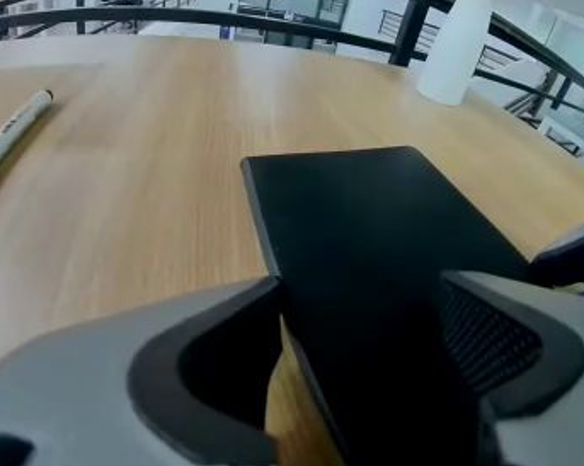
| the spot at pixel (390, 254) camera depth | 12 centimetres |
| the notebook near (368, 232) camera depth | 13 centimetres |
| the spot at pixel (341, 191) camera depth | 14 centimetres |
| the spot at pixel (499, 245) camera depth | 12 centimetres |
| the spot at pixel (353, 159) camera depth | 15 centimetres |
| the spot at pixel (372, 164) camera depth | 15 centimetres |
